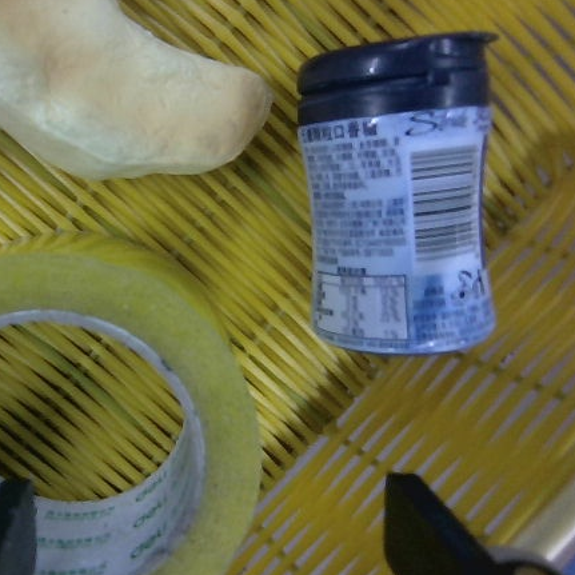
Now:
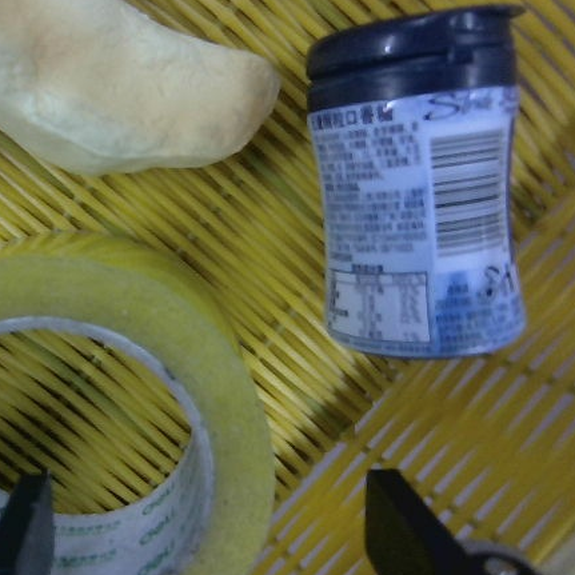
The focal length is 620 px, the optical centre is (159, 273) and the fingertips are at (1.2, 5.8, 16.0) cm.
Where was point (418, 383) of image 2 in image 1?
[396, 380]
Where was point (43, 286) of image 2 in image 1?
[50, 281]
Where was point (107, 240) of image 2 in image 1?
[107, 241]
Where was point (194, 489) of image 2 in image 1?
[185, 475]
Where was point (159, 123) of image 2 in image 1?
[160, 133]
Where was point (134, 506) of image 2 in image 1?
[127, 493]
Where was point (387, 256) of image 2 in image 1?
[370, 260]
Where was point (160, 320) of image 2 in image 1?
[158, 315]
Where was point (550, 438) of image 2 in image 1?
[516, 431]
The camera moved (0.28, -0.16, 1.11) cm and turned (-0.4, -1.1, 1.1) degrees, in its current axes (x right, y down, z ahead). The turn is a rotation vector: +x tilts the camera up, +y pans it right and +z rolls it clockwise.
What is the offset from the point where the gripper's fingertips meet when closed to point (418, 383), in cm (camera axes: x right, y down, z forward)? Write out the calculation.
In image 1: (396, 380)
Lens distortion: small, but the point shifts too little to triangulate reliably
Estimated depth ≈ 19.0 cm
Right of the camera = (x - centre x) · depth / focal length = (418 - 159) · 19.0 / 620 = 7.9 cm
Down from the camera = (y - centre y) · depth / focal length = (383 - 273) · 19.0 / 620 = 3.4 cm
From the fingertips = (right, down, depth) - fingertips = (7.9, 3.4, 19.0) - (1.2, 5.8, 16.0) = (6.7, -2.4, 3.0) cm
If I closed now, would that point be between the fingertips? no
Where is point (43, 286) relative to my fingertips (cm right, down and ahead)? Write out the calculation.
In image 1: (50, 281)
Lens distortion: small
Corrected for the turn = (50, 281) rotated by (0.4, 1.1, -1.1) degrees = (62, 279)
Shift in x = 62 - 43 = 19 px
Pixels from centre = 62 - 159 = -97 px
Depth = (focal length · move right - pixels from centre · move ahead) / shift = (620 · 0.28 - (-97) · 1.11) / 19 = (173.6 - (-107.67)) / 19 = 281.27 / 19 = 14.8 cm
Right of the camera = (x - centre x) · depth / focal length = (43 - 159) · 14.8 / 620 = -2.8 cm
Down from the camera = (y - centre y) · depth / focal length = (286 - 273) · 14.8 / 620 = 0.3 cm
From the fingertips = (right, down, depth) - fingertips = (-2.8, 0.3, 14.8) - (1.2, 5.8, 16.0) = (-4.0, -5.5, -1.2) cm
If I closed now, would that point be between the fingertips? no
